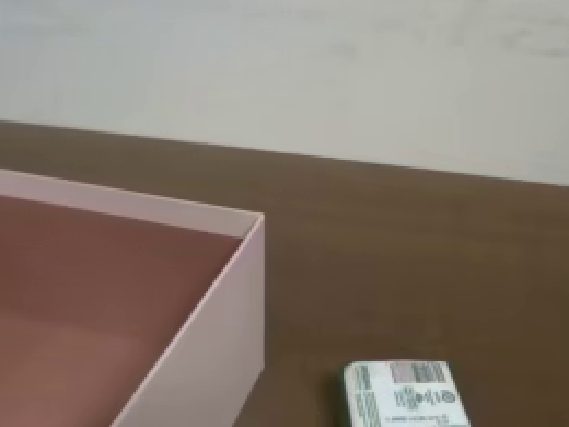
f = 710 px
From this vantage point, how far off is pixel (524, 423)?
A) 13.6 inches B) 24.8 inches
Answer: A
Measure pixel (114, 182) to pixel (136, 130), straight line.
A) 14.4 inches B) 4.1 inches C) 7.7 inches D) 26.9 inches
Answer: B
Report the point-to-point distance between pixel (460, 329) and pixel (184, 366).
A) 5.5 inches B) 8.1 inches C) 12.1 inches
Answer: B
How much further from the camera does pixel (136, 130) appear to be than pixel (460, 329)?
A) 7.1 inches B) 10.2 inches C) 4.9 inches D) 3.4 inches
Answer: B
Determine the additional camera distance of pixel (335, 119) over pixel (184, 366).
A) 86.9 inches B) 14.2 inches C) 47.5 inches D) 26.0 inches
Answer: B
What is the true 3D distance from pixel (524, 423) to pixel (335, 119)?
A) 13.6 inches B) 8.1 inches C) 4.8 inches D) 22.8 inches
Answer: A
For this image, determine the depth of pixel (114, 182).
A) 23.0 inches B) 42.7 inches
Answer: A
How far is pixel (200, 125) from me, looking through this camera?
A) 94.5 inches B) 25.9 inches C) 49.5 inches
Answer: B
